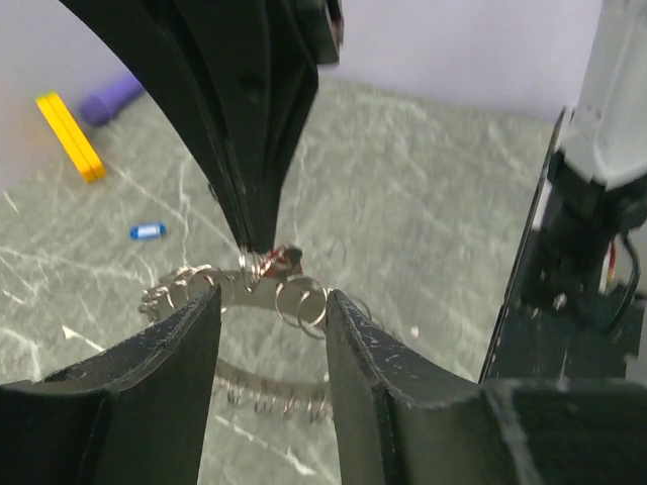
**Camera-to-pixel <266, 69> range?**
Looks like 12.4 cm.

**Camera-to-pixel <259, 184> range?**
Looks like 15.9 cm.

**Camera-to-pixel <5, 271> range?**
Looks like 53.4 cm.

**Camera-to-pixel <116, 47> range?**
Looks like 11.7 cm.

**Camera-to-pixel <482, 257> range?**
Looks like 53.3 cm.

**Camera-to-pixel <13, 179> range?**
Looks like 64.2 cm.

